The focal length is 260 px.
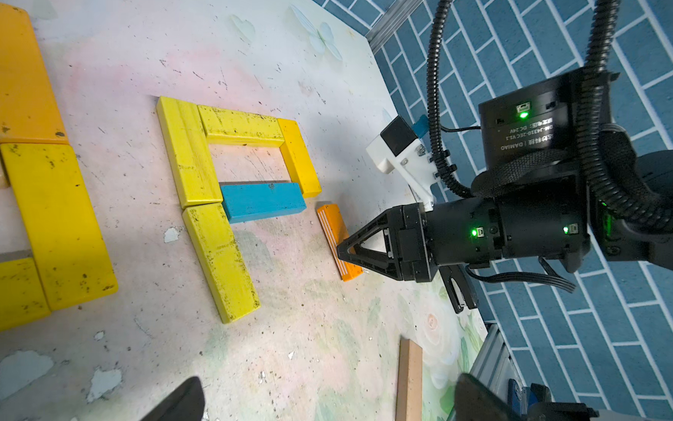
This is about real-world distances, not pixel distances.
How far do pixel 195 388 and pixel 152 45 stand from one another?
28.3 centimetres

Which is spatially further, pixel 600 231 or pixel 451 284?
pixel 451 284

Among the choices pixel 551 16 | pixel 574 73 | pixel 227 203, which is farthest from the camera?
pixel 551 16

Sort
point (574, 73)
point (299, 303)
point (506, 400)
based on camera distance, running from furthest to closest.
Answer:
1. point (506, 400)
2. point (299, 303)
3. point (574, 73)

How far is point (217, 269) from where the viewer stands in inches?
7.54

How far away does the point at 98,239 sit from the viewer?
0.492 ft

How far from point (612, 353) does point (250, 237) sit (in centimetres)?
69.1

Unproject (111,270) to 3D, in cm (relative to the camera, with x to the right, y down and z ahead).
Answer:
(-13.6, 3.4, 14.8)

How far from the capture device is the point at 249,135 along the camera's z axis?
0.865 feet

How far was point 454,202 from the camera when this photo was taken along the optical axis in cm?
23.5

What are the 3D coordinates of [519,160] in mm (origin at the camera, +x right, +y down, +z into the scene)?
(125, -31, 182)

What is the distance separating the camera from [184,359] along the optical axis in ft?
0.55

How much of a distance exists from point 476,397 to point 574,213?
173mm

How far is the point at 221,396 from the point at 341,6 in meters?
0.71

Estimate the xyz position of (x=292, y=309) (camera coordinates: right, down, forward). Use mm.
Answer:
(-43, 90, 239)

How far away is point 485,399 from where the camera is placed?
0.07 meters

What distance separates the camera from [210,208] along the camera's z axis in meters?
0.21

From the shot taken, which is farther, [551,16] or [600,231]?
[551,16]

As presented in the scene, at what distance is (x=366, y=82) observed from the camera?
22.28 inches

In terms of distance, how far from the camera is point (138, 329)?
0.512 feet

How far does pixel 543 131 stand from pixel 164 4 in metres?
0.35

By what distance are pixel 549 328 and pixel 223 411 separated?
0.65m

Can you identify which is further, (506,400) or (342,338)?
(506,400)
